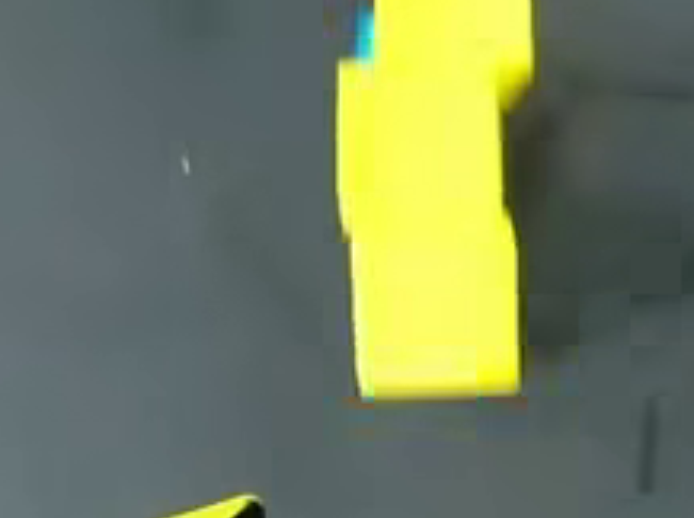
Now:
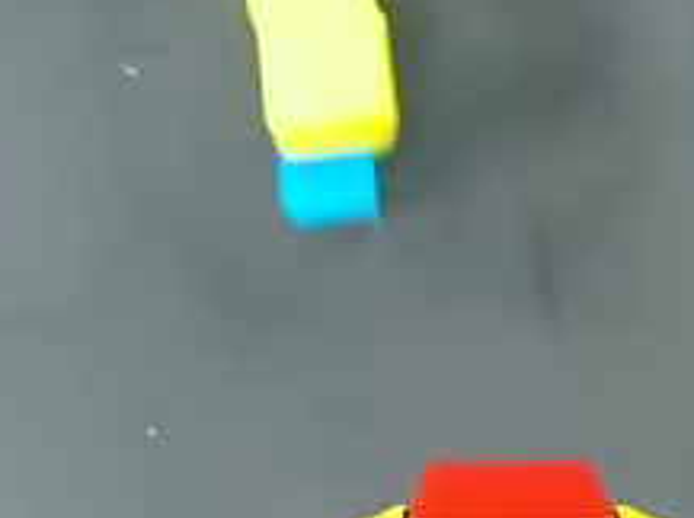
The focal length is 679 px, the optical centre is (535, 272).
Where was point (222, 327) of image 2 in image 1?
[295, 478]
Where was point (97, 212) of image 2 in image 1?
[157, 333]
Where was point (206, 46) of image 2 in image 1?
[290, 151]
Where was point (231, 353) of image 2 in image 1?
[305, 506]
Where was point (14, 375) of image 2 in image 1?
[63, 488]
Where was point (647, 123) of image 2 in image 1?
out of view
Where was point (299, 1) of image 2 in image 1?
[416, 210]
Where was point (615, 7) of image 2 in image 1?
out of view
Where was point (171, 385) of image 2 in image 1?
out of view
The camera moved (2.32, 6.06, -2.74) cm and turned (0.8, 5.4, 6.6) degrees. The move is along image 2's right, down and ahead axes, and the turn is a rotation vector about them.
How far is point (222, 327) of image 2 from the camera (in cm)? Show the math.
Match in image 1: (295, 478)
Lens distortion: too large to triangulate
Depth ≈ 22.4 cm
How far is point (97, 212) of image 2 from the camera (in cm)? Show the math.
Match in image 1: (157, 333)
Lens distortion: too large to triangulate
Depth ≈ 21.3 cm
